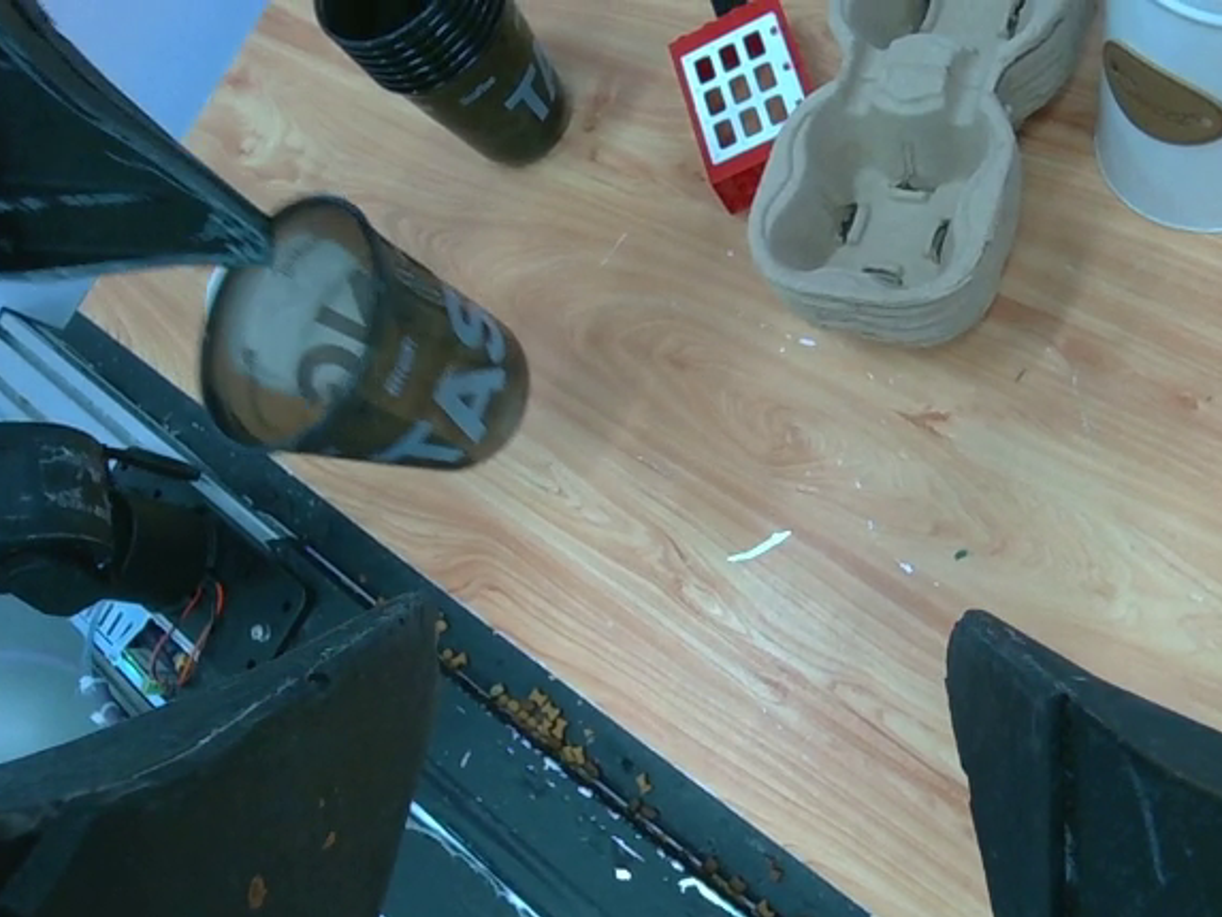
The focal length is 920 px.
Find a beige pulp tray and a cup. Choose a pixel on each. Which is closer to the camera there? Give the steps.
Beige pulp tray: pixel (883, 222), depth ≈ 42.0 cm
Cup: pixel (361, 367), depth ≈ 28.0 cm
Depths: 28.0 < 42.0
Closer to the camera: cup
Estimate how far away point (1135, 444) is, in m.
0.398
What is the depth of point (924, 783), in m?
0.396
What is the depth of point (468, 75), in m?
0.466
